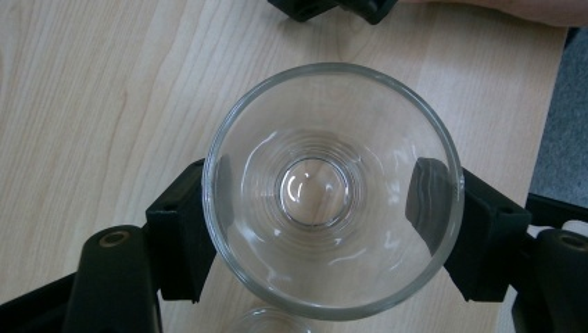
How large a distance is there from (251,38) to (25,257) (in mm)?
197

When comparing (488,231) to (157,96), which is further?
(157,96)

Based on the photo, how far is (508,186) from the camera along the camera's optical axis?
17.7 cm

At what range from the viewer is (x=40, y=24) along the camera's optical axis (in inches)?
7.89

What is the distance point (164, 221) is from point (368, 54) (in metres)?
0.16

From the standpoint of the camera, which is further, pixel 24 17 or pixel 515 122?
pixel 24 17

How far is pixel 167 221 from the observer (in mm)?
71

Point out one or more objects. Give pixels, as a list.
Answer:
- clear empty drinking glass (332, 190)

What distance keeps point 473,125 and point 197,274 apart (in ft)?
0.58

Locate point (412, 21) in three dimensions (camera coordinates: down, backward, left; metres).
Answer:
(-0.092, -0.189, -0.075)

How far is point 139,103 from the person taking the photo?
0.19m

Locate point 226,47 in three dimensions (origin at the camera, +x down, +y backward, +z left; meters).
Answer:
(-0.077, -0.193, 0.043)

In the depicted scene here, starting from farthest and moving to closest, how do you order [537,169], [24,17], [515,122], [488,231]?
[537,169]
[24,17]
[515,122]
[488,231]

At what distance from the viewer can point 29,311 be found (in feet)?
0.20

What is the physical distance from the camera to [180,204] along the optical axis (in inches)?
2.86

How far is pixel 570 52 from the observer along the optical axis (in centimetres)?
75.6

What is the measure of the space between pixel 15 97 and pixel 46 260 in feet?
0.35

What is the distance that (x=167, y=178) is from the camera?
0.613ft
